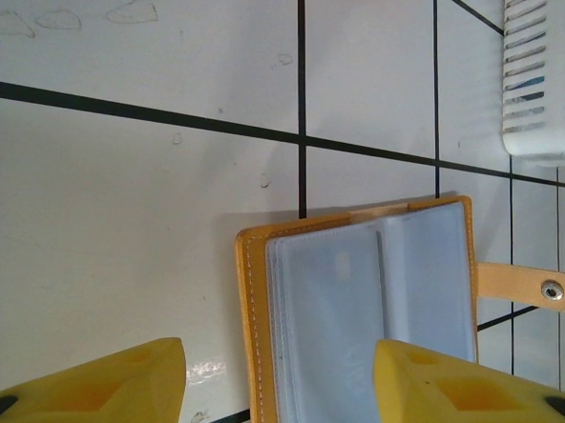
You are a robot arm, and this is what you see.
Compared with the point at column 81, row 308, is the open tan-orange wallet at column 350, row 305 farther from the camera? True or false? true
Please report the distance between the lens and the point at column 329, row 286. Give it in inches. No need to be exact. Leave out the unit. 6
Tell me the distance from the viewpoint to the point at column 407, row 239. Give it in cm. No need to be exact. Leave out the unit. 18
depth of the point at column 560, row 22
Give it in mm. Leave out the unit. 235
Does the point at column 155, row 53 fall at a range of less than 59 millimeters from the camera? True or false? false
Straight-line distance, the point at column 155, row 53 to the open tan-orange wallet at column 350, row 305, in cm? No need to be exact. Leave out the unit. 11
